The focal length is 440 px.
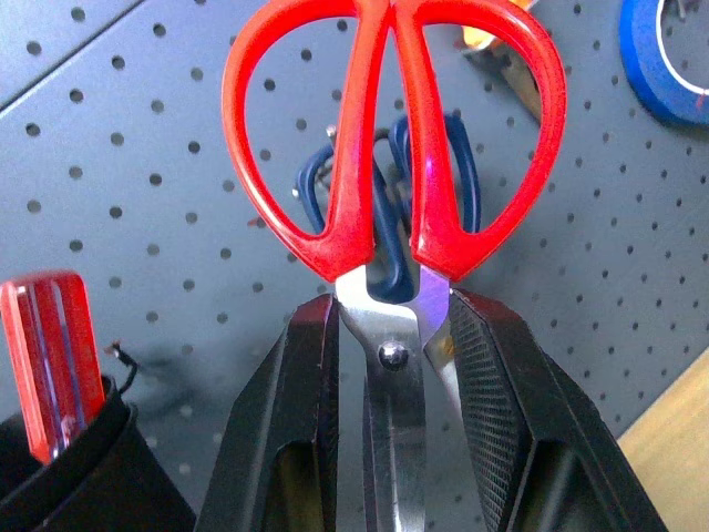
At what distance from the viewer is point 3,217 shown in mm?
211

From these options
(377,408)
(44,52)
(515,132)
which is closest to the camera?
(377,408)

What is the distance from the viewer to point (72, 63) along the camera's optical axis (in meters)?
0.207

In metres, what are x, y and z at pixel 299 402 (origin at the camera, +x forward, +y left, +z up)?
(0.068, 0.008, -0.021)

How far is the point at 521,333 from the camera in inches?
3.13

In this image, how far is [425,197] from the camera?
3.91 inches

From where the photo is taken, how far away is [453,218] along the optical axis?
0.328 ft

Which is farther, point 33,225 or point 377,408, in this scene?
point 33,225

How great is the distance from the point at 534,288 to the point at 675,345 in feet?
0.442

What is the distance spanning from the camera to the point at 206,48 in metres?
0.219

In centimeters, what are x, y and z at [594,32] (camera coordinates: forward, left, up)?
(26.6, -15.1, 14.7)

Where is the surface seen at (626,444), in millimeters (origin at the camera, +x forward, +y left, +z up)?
(299, -192, -125)

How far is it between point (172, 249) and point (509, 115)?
0.689 ft

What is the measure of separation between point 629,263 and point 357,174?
29.0 cm

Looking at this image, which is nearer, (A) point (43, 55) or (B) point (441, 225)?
(B) point (441, 225)

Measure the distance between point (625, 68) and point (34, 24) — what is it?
1.090ft

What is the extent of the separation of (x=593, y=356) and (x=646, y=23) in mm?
221

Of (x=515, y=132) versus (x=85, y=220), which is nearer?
(x=85, y=220)

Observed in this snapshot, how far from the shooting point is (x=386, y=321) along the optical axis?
0.098 meters

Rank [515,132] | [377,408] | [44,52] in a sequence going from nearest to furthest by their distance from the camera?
[377,408]
[44,52]
[515,132]

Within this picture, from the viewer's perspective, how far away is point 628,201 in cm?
29.9

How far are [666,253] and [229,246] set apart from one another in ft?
1.008

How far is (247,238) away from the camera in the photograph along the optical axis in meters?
0.236
